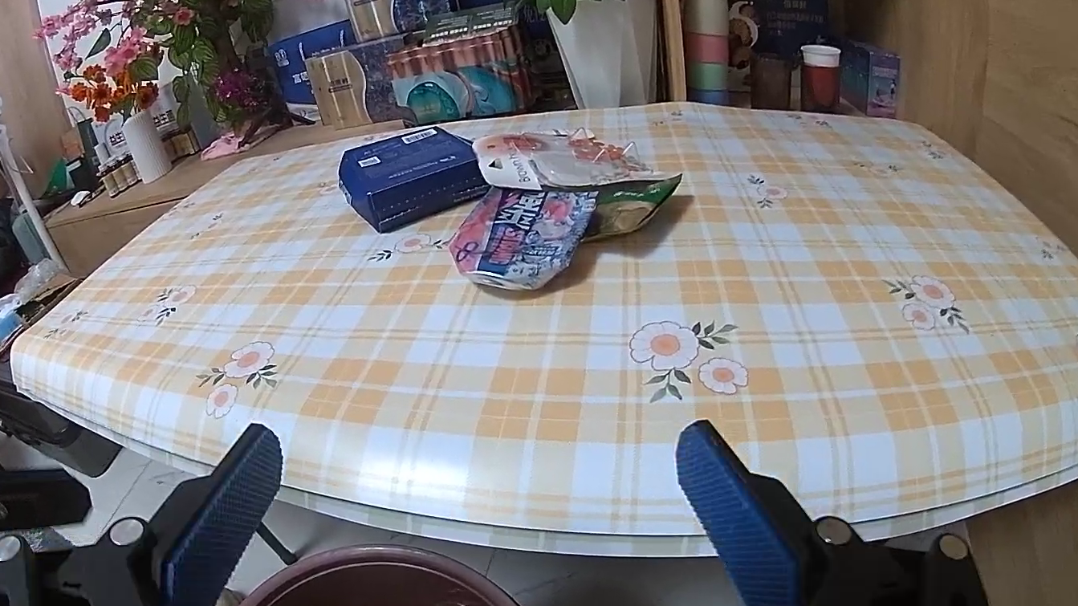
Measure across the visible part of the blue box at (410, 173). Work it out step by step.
True size: about 12.6 cm
Endpoints: (346, 198), (474, 150)
Size in the image = sqrt((474 - 346)^2 + (198 - 150)^2) = 137 px
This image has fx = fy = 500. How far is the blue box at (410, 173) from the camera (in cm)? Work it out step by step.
Depth = focal length * true size / size in the image = 500 * 12.6 / 137 = 46.0 cm
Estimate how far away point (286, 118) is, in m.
1.130
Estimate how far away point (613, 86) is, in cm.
66.1
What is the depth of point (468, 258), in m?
0.326
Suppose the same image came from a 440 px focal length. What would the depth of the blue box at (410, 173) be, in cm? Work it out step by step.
Depth = focal length * true size / size in the image = 440 * 12.6 / 137 = 40.5 cm
